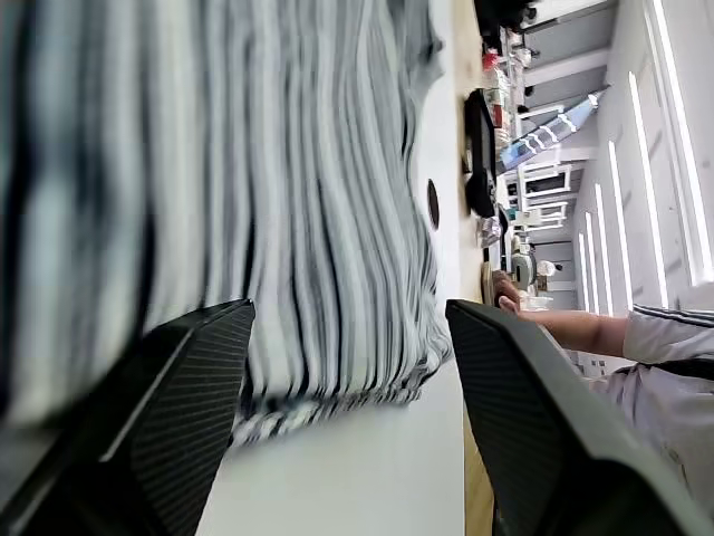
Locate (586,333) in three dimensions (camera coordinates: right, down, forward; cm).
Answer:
(55.4, 10.5, 81.2)

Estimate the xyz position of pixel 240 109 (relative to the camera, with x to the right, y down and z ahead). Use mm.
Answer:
(-38, -60, 114)

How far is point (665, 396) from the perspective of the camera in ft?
2.265

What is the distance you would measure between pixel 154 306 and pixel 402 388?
0.535 feet

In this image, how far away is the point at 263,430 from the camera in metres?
0.111

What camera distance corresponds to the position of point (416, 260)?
240 mm

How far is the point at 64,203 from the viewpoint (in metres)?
0.070

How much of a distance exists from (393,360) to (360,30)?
0.631ft

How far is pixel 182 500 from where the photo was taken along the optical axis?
65 millimetres

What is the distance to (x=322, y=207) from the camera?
0.148m

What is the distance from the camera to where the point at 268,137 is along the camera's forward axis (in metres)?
0.124

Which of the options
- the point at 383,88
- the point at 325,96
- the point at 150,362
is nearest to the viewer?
the point at 150,362

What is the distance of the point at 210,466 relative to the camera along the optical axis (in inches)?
3.00

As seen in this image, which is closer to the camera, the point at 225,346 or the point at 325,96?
the point at 225,346

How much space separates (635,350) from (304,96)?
947 mm

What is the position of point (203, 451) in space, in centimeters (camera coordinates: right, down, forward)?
(-3.2, 3.5, 7.3)

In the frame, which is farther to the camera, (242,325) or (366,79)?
(366,79)

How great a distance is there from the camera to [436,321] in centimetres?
28.0

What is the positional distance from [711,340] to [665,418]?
0.628ft

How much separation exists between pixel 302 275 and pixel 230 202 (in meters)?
0.039

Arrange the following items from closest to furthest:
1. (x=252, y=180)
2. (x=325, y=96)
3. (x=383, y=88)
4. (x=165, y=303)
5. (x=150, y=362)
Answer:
(x=150, y=362) < (x=165, y=303) < (x=252, y=180) < (x=325, y=96) < (x=383, y=88)

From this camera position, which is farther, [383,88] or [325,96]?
[383,88]

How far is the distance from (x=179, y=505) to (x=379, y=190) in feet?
0.566
